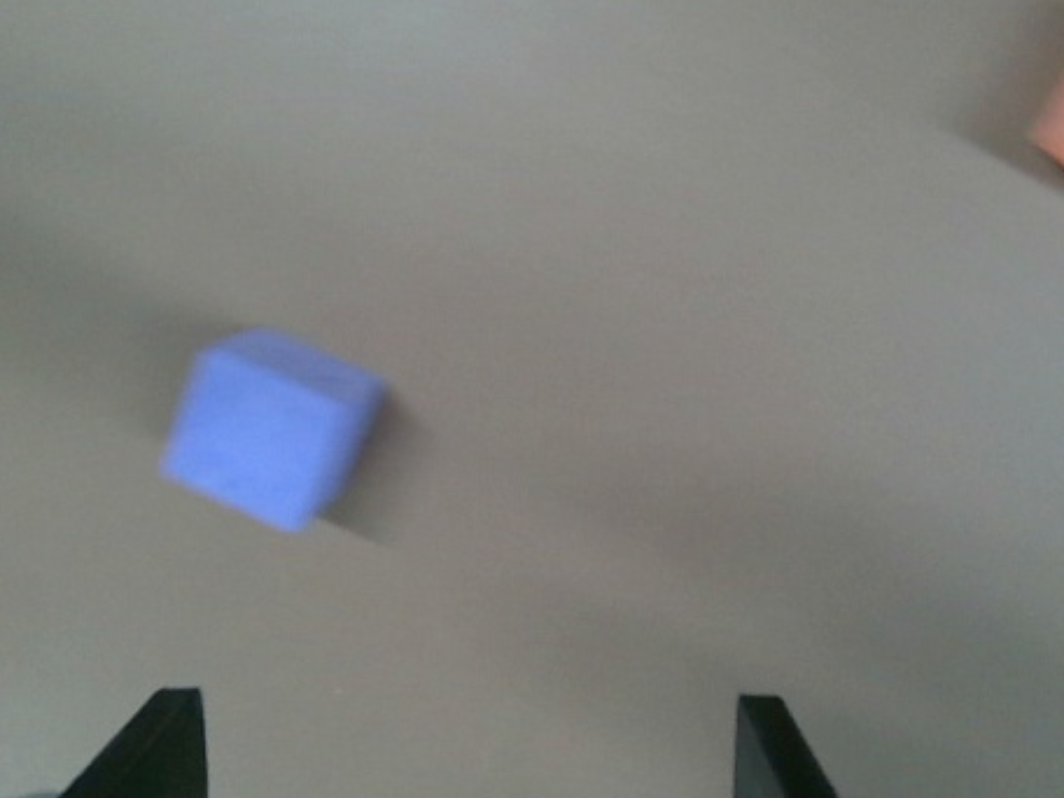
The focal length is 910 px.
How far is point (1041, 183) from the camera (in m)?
0.38
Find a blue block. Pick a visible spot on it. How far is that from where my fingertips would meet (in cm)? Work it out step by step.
Where the fingertips would meet: pixel (478, 715), depth ~ 16.4 cm
Blue block: pixel (276, 411), depth ~ 36.7 cm
Ahead = object depth - fingertip depth = 36.7 - 16.4 = 20.3 cm
Right of the fingertips ~ -9.5 cm
Down from the fingertips ~ -4.9 cm
Distance = sqrt(ahead**2 + right**2 + down**2) = sqrt(20.3**2 + (-9.5)**2 + (-4.9)**2) = 22.9 cm
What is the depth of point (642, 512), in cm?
42.1
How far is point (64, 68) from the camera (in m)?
0.41
